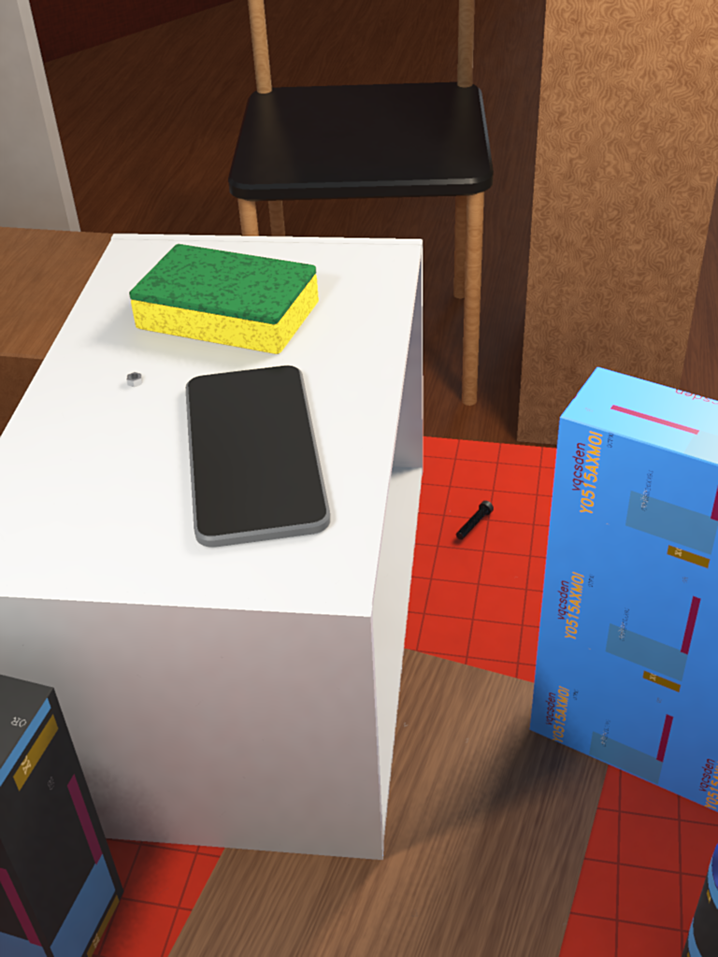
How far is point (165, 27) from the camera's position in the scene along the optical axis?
148.30 inches

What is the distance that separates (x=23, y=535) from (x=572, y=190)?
1.263 meters

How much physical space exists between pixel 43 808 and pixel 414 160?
1484 millimetres

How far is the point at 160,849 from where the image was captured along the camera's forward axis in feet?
2.420

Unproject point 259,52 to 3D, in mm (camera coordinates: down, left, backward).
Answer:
(-787, 184, -2065)

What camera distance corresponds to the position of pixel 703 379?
2142 mm

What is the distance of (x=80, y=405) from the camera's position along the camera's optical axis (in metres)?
0.721

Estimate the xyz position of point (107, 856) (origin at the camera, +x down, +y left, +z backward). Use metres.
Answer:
(0.230, 0.153, -0.681)

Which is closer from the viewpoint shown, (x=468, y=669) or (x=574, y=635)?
(x=574, y=635)

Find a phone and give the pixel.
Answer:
[253, 457]

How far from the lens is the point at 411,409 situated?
38.04 inches

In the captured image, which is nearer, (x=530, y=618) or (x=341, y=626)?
(x=341, y=626)

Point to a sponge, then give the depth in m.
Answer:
(225, 297), 0.756 m

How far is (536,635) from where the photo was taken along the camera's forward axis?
2.835ft

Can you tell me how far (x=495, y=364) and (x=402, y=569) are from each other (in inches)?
53.14

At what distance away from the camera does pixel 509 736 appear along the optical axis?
0.793 metres

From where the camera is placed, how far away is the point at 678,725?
0.711 meters

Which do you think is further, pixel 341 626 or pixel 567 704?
pixel 567 704

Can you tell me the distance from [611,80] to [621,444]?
1.129m
